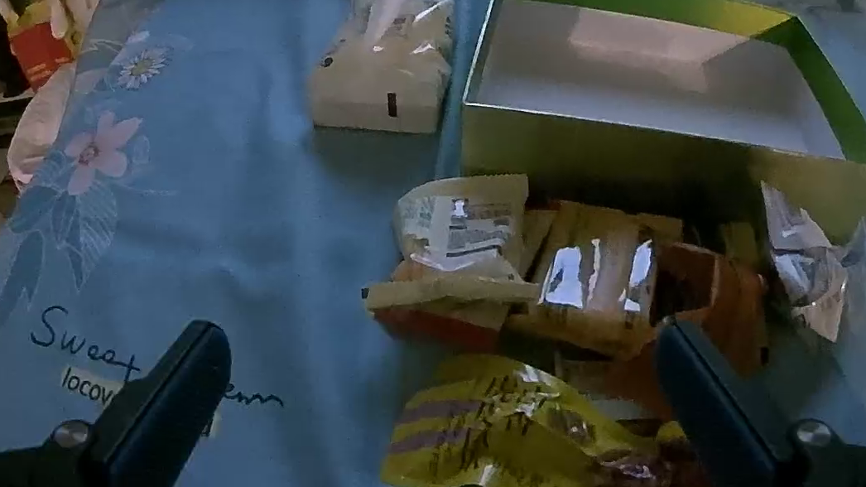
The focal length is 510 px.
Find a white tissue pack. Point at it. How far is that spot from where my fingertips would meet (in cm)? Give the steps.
Where the fingertips would meet: at (448, 313), depth ≈ 13.1 cm
White tissue pack: at (384, 74), depth ≈ 32.1 cm
Ahead = object depth - fingertip depth = 32.1 - 13.1 = 19.0 cm
Right of the fingertips ≈ -4.2 cm
Down from the fingertips ≈ -10.4 cm
Straight-line distance = √(ahead² + right² + down²) = √(19.0² + (-4.2)² + (-10.4)²) = 22.1 cm
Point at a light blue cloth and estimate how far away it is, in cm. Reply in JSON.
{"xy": [186, 194], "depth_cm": 30.4}
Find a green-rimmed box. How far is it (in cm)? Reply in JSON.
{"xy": [623, 93], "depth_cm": 37.4}
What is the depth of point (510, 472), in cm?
18.2
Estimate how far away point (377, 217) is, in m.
0.295
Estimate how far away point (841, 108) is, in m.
0.282
